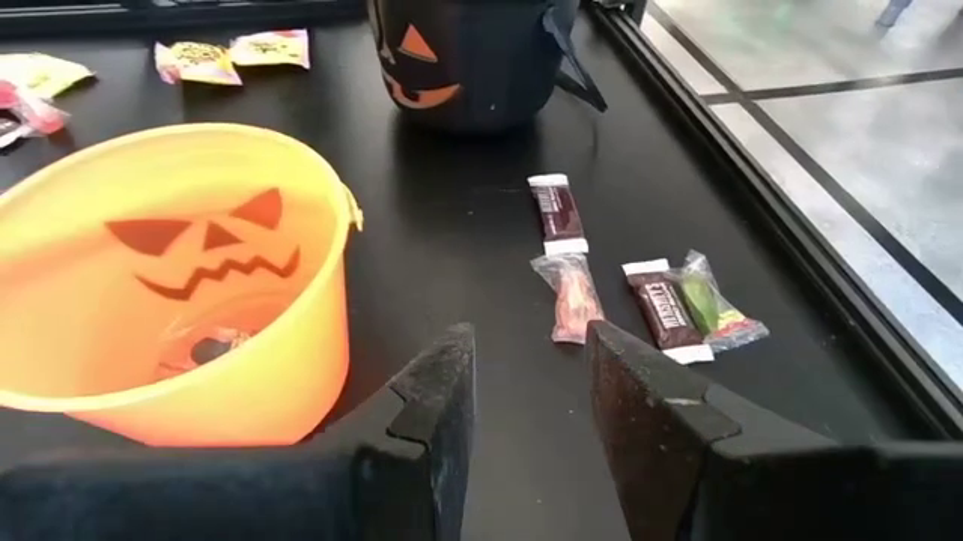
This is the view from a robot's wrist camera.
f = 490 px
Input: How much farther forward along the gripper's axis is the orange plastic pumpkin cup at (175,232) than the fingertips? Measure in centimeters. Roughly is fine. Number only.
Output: 16
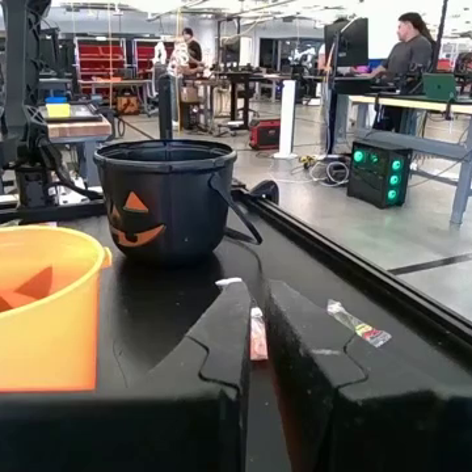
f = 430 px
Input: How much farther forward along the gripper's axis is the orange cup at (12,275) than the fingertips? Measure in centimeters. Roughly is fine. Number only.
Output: 21
